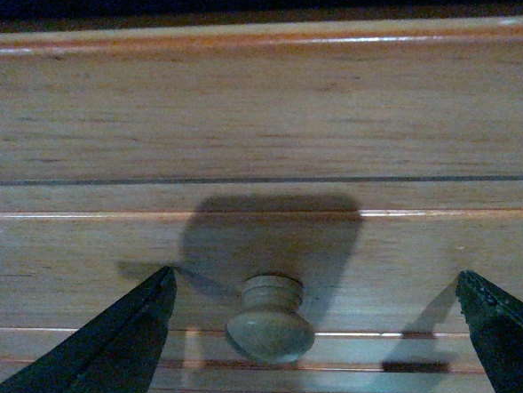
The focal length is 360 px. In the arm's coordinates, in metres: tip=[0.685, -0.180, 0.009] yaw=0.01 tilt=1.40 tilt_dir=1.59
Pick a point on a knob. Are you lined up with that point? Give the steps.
Knob: at (269, 325)
Where the gripper would land if lowered straight down: (314, 282)
Offset right in the image ~ -0.012 m
Offset up in the image ~ -0.015 m
Image right, in the arm's axes = (cos(yaw), sin(yaw)) = (cos(0.01), sin(0.01)) = (1.000, 0.010)
Image up, in the arm's axes = (-sin(yaw), cos(yaw)) = (-0.010, 1.000)
Move = offset right * image right + offset up * image up = -0.012 * (1.000, 0.010) + (-0.015) * (-0.010, 1.000) = (-0.012, -0.015) m
New position = tip + move = (0.685, -0.180) + (-0.012, -0.015) = (0.673, -0.195) m
Length of the move = sqrt((-0.012)**2 + (-0.015)**2) = 0.019 m
Lined up (within 0.02 m)? 0.019 < 0.02, so yes
